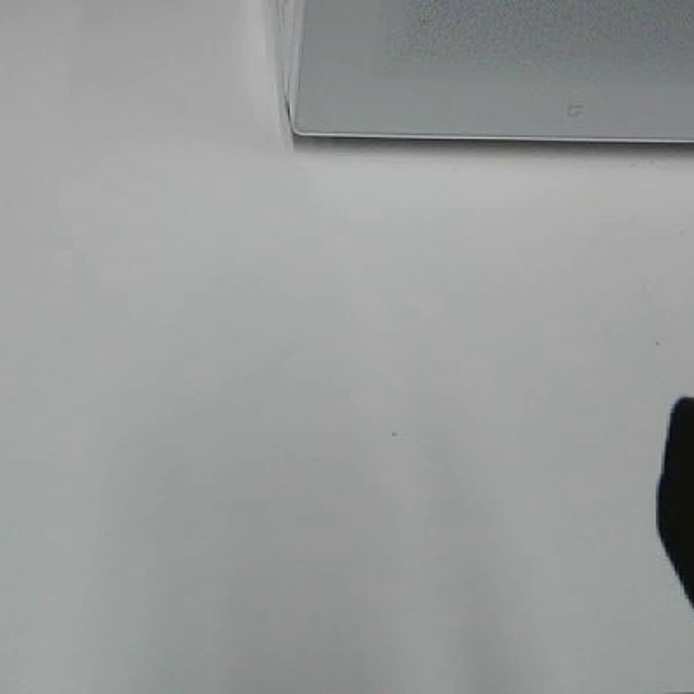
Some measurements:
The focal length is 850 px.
Does the microwave @ <585, 0> lie on the left-hand or right-hand side of the gripper?
=> Right
What advance is still needed to bring the fingertips level with the microwave @ <585, 0>? [centimeters] A rough figure will do.
=> 38 cm
Tell me whether the hand should shift up or down, as the wrist camera sees it, to point at the microwave @ <585, 0>.
=> Up
